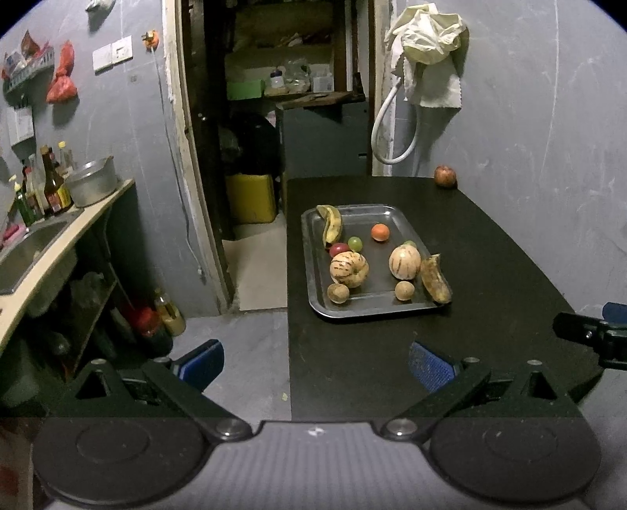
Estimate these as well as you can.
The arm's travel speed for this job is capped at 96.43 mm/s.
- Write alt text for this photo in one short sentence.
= A metal tray of assorted fruit sits on a dark table in a grey-walled room with a sink to the left.
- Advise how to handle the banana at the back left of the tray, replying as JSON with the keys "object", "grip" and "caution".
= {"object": "banana", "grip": "close gently around the middle", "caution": "avoid squeezing hard, as it bruises easily"}
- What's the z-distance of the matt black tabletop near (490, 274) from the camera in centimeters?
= 44.9
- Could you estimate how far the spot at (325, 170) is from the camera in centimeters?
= 143.4
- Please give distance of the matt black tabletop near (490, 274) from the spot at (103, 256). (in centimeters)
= 130.1
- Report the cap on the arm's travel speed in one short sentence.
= The arm's travel speed is capped at 96.43 mm/s.
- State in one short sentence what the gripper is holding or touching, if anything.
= The gripper isn't holding or touching anything.
